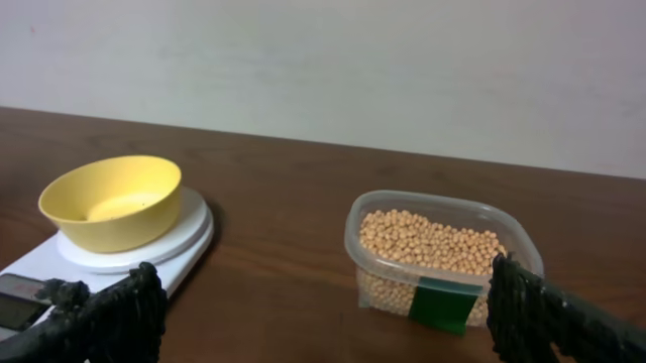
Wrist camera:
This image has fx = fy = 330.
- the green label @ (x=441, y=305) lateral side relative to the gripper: right
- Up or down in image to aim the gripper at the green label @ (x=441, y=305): down
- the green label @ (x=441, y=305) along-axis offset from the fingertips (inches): 4.9
